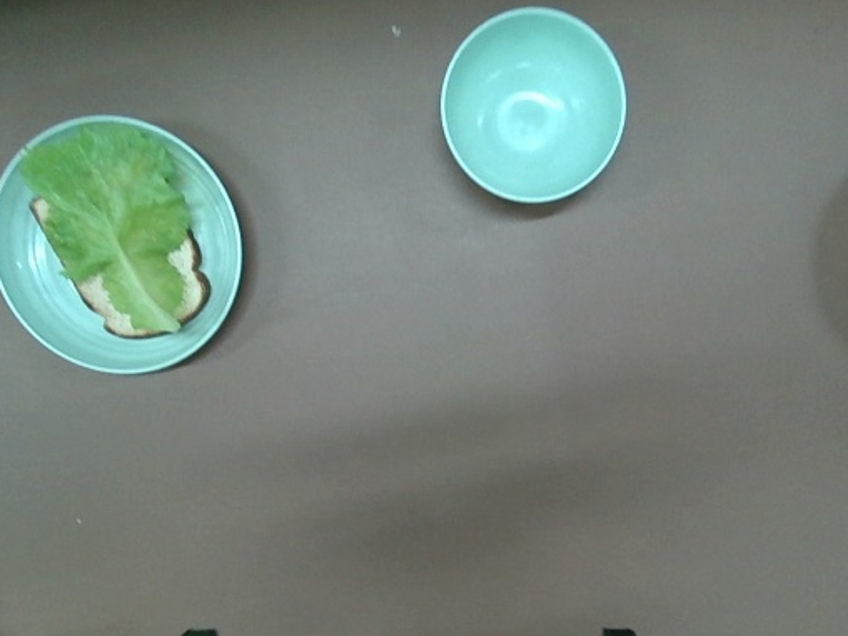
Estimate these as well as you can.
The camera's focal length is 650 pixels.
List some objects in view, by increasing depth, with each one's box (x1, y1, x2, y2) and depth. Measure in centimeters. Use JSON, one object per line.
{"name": "green lettuce leaf", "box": [20, 124, 190, 332], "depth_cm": 49.5}
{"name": "mint green bowl", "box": [441, 7, 626, 204], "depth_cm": 50.7}
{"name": "bread slice", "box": [30, 197, 210, 339], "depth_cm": 52.1}

